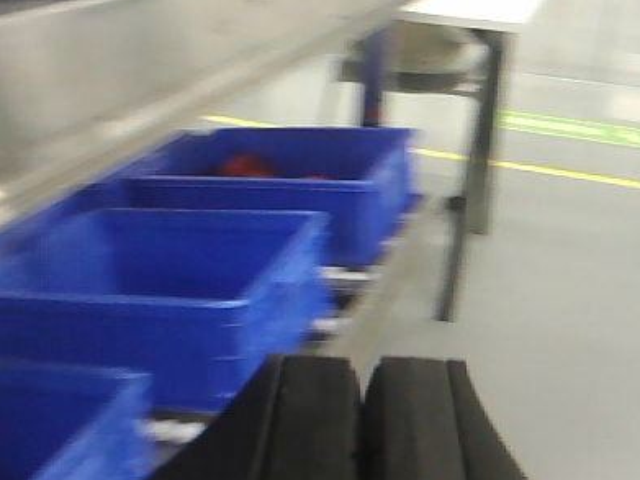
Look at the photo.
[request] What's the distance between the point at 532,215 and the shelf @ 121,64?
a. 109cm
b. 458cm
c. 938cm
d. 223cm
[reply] d.
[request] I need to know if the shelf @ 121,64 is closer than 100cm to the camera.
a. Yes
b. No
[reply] a.
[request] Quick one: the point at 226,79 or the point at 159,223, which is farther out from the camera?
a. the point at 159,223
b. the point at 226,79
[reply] a.
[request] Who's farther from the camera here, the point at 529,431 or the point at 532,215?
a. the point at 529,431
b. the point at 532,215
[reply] b.
